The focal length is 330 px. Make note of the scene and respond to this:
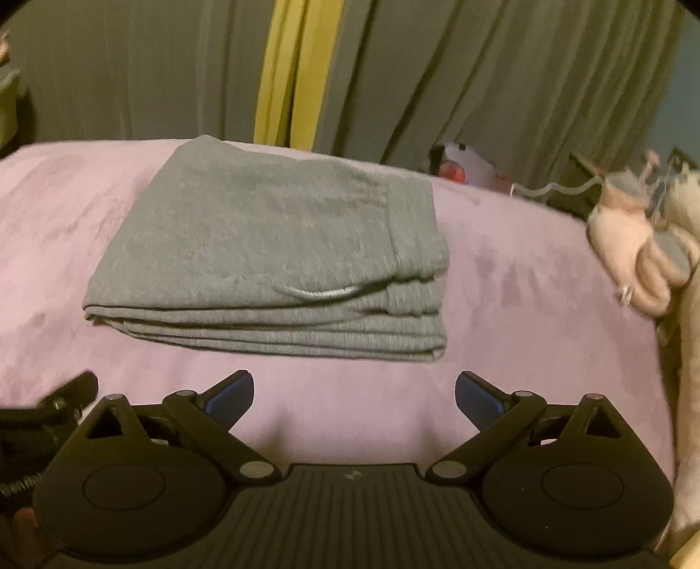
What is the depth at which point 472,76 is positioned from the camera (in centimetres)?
90.2

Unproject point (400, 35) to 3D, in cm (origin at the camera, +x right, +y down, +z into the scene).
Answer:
(14.5, -85.0, 79.0)

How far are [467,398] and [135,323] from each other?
242mm

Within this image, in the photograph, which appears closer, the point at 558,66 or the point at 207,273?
the point at 207,273

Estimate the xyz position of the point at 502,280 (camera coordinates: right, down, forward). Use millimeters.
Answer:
(178, -21, 365)

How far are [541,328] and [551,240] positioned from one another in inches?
8.77

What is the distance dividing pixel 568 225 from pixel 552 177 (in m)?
0.869

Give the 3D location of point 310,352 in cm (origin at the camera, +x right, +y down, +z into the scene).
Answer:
(-3.6, 4.3, 25.2)

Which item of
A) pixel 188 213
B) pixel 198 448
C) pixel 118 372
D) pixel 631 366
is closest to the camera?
pixel 198 448

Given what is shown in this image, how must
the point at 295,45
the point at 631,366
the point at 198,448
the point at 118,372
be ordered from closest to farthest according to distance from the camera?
the point at 198,448 → the point at 118,372 → the point at 631,366 → the point at 295,45

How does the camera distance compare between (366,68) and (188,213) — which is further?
(366,68)

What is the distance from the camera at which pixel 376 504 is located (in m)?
0.048

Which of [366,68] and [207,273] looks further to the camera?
[366,68]

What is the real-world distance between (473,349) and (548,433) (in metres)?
0.221

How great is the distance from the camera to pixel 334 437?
0.703 ft

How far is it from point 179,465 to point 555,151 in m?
1.508

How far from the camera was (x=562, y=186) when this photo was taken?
105.7 centimetres

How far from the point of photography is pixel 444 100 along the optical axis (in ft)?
3.186

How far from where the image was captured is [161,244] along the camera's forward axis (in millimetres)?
230

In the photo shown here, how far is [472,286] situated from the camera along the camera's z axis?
1.139 ft

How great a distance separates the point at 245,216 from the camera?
26.4cm

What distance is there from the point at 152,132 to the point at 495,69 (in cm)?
133.4

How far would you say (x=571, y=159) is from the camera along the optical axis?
1081 millimetres
